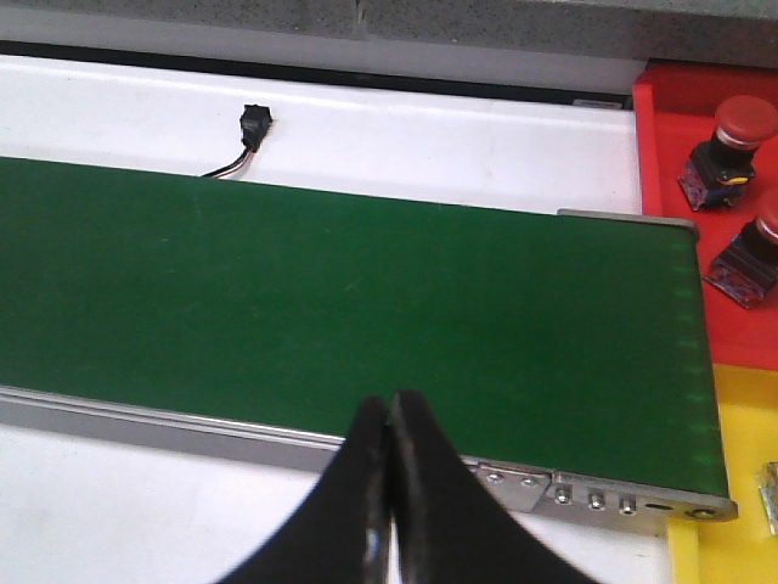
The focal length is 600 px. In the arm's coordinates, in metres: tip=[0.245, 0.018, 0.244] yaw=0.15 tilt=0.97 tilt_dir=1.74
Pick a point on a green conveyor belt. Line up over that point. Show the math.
Green conveyor belt: pixel (223, 298)
Going straight down, the gripper lands at: (411, 581)
Error right in the image ~ -0.098 m
Error up in the image ~ 0.138 m
Image right, in the arm's axes = (cos(yaw), sin(yaw)) = (cos(0.15), sin(0.15)) = (0.989, 0.149)
Image up, in the arm's axes = (-sin(yaw), cos(yaw)) = (-0.149, 0.989)
Move = error right * image right + error up * image up = -0.098 * (0.989, 0.149) + 0.138 * (-0.149, 0.989) = (-0.117, 0.122) m
New position = tip + move = (0.245, 0.018) + (-0.117, 0.122) = (0.128, 0.140) m
Distance to move = sqrt((-0.117)**2 + 0.122**2) = 0.169 m
Lined up before the move (within 0.02 m)? 0.169 >= 0.02, so no
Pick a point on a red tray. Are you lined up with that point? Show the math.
Red tray: pixel (676, 96)
Going straight down, the gripper lands at: (411, 581)
Error right in the image ~ 0.214 m
Error up in the image ~ 0.339 m
Image right, in the arm's axes = (cos(yaw), sin(yaw)) = (cos(0.15), sin(0.15)) = (0.989, 0.149)
Image up, in the arm's axes = (-sin(yaw), cos(yaw)) = (-0.149, 0.989)
Move = error right * image right + error up * image up = 0.214 * (0.989, 0.149) + 0.339 * (-0.149, 0.989) = (0.161, 0.367) m
New position = tip + move = (0.245, 0.018) + (0.161, 0.367) = (0.406, 0.385) m
Distance to move = sqrt(0.161**2 + 0.367**2) = 0.401 m
Lined up (within 0.02 m)? 0.401 >= 0.02, so no
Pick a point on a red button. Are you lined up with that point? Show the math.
Red button: pixel (747, 118)
Going straight down, the gripper lands at: (411, 581)
Error right in the image ~ 0.213 m
Error up in the image ~ 0.250 m
Image right, in the arm's axes = (cos(yaw), sin(yaw)) = (cos(0.15), sin(0.15)) = (0.989, 0.149)
Image up, in the arm's axes = (-sin(yaw), cos(yaw)) = (-0.149, 0.989)
Move = error right * image right + error up * image up = 0.213 * (0.989, 0.149) + 0.250 * (-0.149, 0.989) = (0.173, 0.279) m
New position = tip + move = (0.245, 0.018) + (0.173, 0.279) = (0.418, 0.297) m
Distance to move = sqrt(0.173**2 + 0.279**2) = 0.328 m
Lined up (within 0.02 m)? 0.328 >= 0.02, so no
